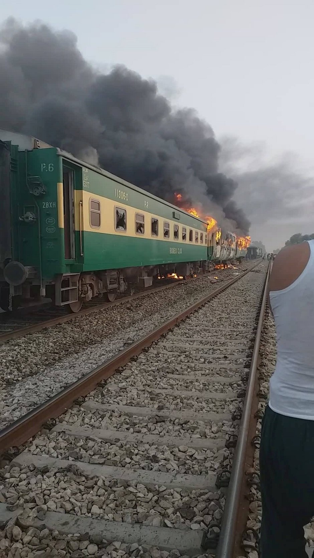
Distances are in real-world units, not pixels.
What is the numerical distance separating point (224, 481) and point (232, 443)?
21.0 inches

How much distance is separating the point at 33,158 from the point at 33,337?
3.58 metres

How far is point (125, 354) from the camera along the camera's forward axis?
560 centimetres

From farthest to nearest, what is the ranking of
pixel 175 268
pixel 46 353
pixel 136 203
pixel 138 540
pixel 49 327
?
pixel 175 268 → pixel 136 203 → pixel 49 327 → pixel 46 353 → pixel 138 540

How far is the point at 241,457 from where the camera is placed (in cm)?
288

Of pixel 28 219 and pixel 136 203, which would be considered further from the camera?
pixel 136 203

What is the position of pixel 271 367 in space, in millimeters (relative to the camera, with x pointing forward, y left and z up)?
(5375, -1536, -1196)

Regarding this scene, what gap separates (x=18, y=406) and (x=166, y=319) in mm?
5077

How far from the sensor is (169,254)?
15625 mm

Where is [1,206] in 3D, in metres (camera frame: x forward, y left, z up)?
(7.75, 3.03, 1.41)

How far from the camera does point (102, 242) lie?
956 cm

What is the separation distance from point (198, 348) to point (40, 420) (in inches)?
129

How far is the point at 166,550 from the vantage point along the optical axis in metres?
2.21

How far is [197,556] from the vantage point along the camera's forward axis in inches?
83.9

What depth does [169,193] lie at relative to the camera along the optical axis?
100 ft

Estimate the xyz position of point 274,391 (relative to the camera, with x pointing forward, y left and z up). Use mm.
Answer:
(1511, -444, -427)

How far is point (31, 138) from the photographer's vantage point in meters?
8.25

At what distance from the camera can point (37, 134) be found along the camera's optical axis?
24.4m

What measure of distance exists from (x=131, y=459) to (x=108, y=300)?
8.63 meters

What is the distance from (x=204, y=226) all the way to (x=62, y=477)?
22.5m

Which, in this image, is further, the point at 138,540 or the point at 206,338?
the point at 206,338

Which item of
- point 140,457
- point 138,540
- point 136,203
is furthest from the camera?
point 136,203

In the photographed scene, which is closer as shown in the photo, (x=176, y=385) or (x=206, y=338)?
(x=176, y=385)
